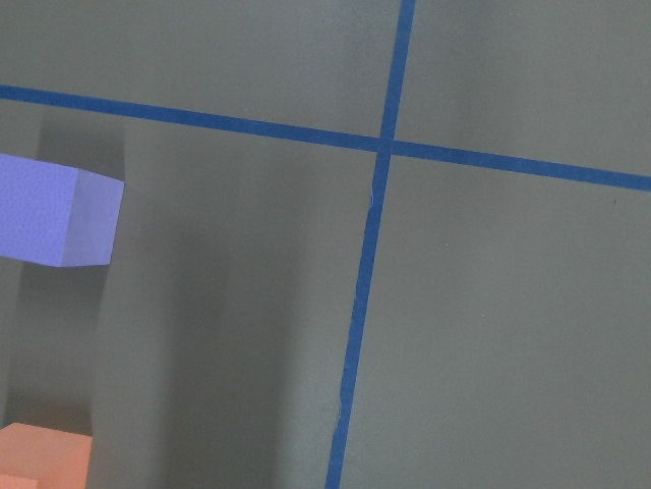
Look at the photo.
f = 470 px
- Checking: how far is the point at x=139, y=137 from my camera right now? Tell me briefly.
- Looks like 0.339 meters.
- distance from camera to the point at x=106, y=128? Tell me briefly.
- Roughly 0.340 meters from the viewpoint.
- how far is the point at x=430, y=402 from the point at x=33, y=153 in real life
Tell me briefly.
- approx 0.340 meters
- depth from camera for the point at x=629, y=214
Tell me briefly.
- About 0.328 meters.
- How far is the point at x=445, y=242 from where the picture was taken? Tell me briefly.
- It's roughly 0.333 meters from the lens.
